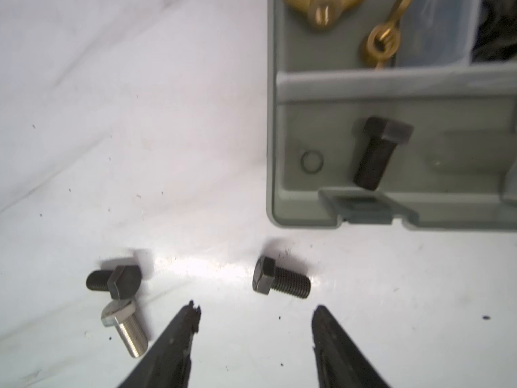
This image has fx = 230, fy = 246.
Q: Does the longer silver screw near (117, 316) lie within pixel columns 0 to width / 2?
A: Yes.
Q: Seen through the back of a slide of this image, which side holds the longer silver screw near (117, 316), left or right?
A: Right.
